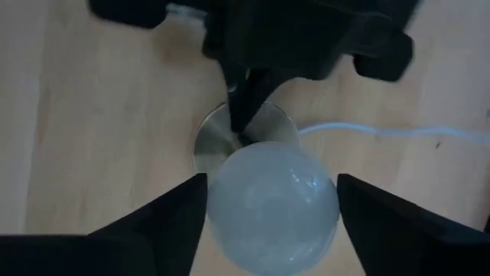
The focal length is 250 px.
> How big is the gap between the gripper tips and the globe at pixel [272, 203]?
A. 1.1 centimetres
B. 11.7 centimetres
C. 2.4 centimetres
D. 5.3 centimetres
A.
